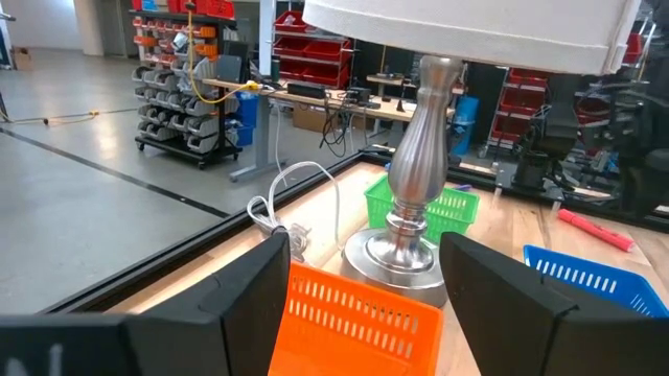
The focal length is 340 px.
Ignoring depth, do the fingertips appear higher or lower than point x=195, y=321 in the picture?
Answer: Higher.
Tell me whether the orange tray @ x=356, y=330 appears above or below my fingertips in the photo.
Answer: Below.
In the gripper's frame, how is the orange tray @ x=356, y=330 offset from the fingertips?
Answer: 0.7 centimeters to the right; 16.1 centimeters down; 14.1 centimeters forward.
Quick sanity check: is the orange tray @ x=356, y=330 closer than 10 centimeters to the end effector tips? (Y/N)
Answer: N.
